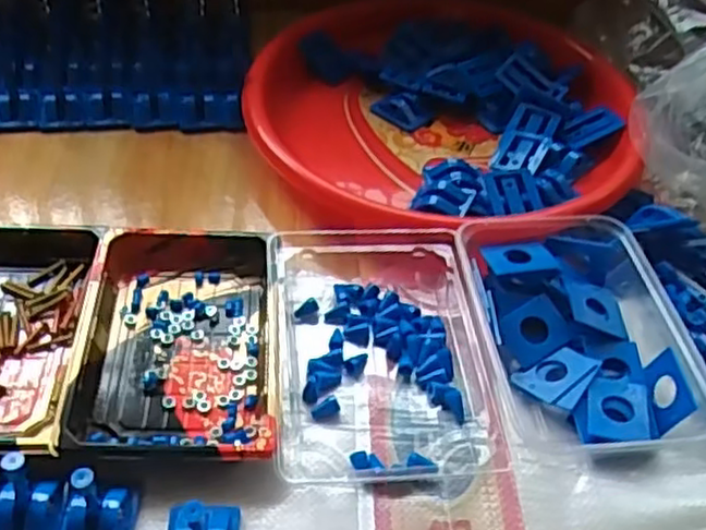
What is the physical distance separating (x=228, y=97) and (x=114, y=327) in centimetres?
23.7

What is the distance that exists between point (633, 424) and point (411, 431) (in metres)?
0.12

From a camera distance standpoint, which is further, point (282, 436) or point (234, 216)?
point (234, 216)

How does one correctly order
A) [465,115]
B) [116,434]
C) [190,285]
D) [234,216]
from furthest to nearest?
1. [465,115]
2. [234,216]
3. [190,285]
4. [116,434]

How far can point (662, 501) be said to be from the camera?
0.40 m

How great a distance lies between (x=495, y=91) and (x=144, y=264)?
1.031ft

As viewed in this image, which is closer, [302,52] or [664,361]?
[664,361]

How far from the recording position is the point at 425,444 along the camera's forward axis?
416mm

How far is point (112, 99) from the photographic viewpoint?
61.0cm

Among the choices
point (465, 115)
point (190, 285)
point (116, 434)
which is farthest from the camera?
point (465, 115)

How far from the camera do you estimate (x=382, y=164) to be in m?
0.58

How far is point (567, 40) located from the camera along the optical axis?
664 mm

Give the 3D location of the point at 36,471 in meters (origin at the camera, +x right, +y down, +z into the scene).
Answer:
(-0.153, 0.100, 0.368)

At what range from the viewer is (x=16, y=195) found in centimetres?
53.8

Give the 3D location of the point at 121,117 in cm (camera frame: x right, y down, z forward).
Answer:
(-18.4, -11.8, 60.6)

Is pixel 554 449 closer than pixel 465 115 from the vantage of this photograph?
Yes

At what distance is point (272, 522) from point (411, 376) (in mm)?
117

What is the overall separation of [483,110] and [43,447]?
16.55 inches

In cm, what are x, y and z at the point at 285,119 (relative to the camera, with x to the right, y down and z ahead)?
(-5.4, -11.7, 61.6)

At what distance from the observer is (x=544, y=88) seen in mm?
618

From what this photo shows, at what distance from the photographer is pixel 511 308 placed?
0.47 meters

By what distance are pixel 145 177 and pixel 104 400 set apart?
0.673 feet

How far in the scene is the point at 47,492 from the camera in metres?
0.37
